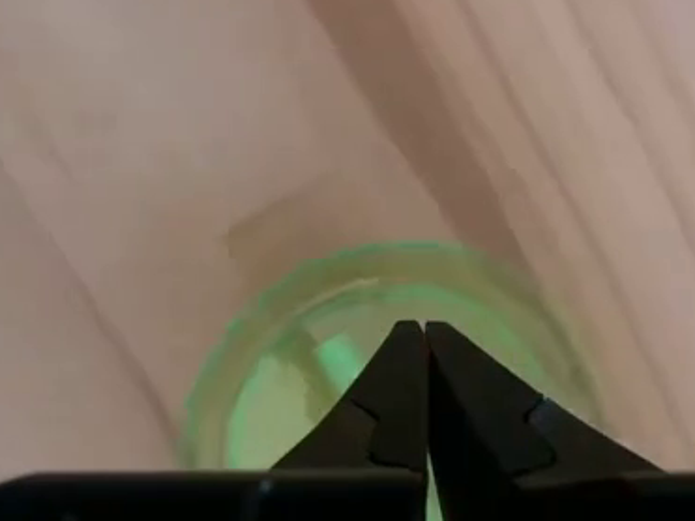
- the point at (652,227)/the point at (225,135) farther from lens: point at (652,227)
- estimated depth of the point at (671,21) (cm): 23
- camera range to the point at (469,297) (cm): 22
- the point at (489,139) camera distance (cm): 22
